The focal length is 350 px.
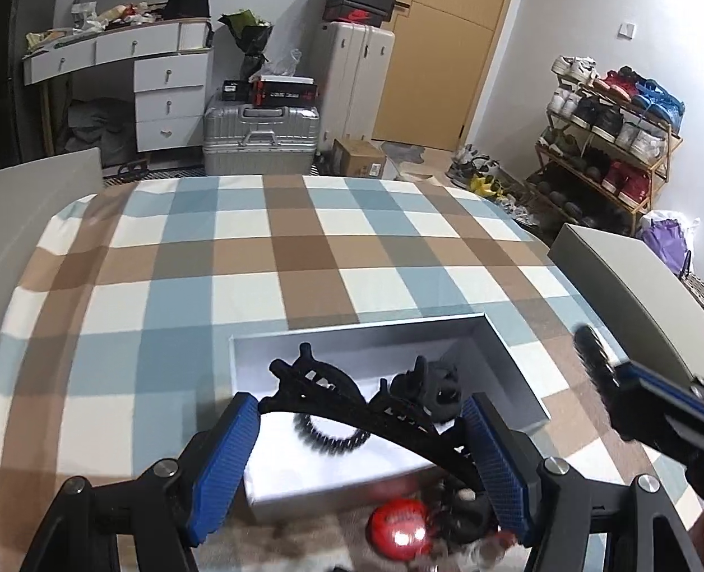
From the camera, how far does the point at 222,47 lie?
1.417m

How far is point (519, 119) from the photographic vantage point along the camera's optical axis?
1844mm

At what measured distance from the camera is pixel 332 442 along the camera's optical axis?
20.7cm

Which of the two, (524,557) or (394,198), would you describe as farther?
(394,198)

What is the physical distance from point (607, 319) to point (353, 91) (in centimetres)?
144.0

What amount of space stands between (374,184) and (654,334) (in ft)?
1.570

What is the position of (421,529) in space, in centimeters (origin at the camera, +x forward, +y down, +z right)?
(16.8, 14.7, 4.1)

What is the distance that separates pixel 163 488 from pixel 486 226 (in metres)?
0.537

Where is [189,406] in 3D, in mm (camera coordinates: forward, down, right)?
(210, 81, -113)

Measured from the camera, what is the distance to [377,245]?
402mm

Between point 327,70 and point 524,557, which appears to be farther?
point 327,70

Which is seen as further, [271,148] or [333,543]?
[271,148]

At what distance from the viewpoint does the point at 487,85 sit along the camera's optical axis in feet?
6.573

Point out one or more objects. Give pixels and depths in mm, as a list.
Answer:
- red round badge (400, 523): 170 mm
- grey box (515, 372): 211 mm
- black hair comb (361, 411): 117 mm
- checked desk (305, 254): 363 mm

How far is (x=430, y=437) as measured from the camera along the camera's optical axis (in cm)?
11.4

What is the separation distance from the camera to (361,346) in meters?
0.225

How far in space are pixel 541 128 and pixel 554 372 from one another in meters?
1.981

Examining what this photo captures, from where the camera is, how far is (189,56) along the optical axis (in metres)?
1.124
